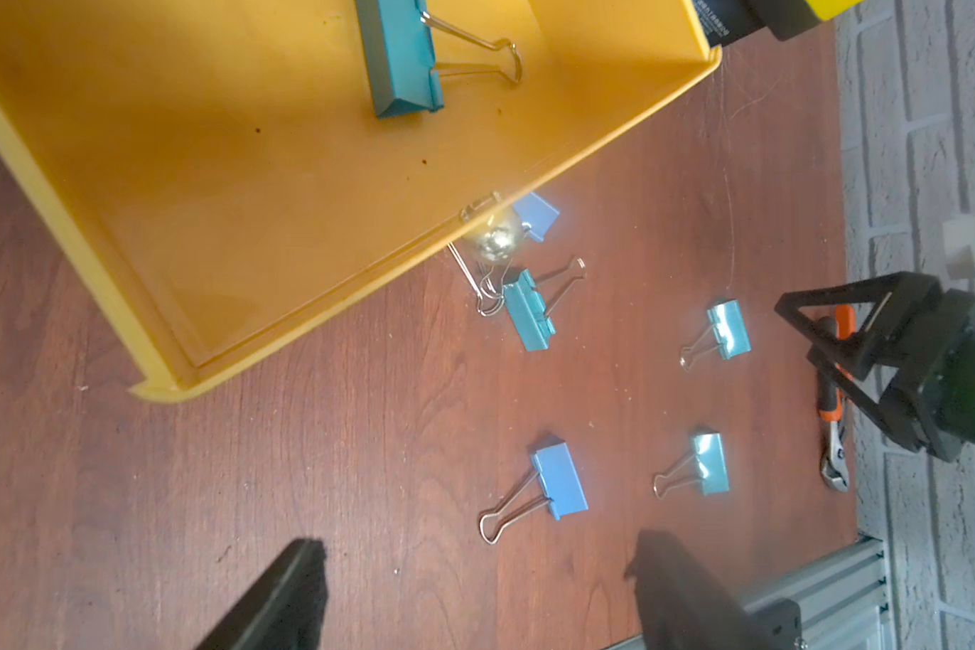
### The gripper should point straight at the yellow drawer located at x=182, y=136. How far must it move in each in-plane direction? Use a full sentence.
Getting the TCP in line with the yellow drawer located at x=182, y=136 takes 10.2 cm left and 5.4 cm up.

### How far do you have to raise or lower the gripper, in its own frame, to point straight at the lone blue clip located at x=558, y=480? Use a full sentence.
For the arm to point straight at the lone blue clip located at x=558, y=480, its up/down shift in the gripper's own frame is 19.0 cm down.

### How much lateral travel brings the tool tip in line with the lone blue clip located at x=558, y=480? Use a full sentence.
The lateral shift required before the jaws line up with the lone blue clip located at x=558, y=480 is 5.2 cm right.

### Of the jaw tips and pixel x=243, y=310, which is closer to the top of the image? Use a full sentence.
Pixel x=243, y=310 is nearer the top of the image than the jaw tips.

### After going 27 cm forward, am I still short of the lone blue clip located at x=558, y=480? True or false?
False

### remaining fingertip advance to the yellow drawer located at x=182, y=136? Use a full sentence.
Counting only the direction the gripper points, the yellow drawer located at x=182, y=136 is ahead of the jaw tips by 10.2 cm.

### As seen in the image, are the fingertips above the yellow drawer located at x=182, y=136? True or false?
False.

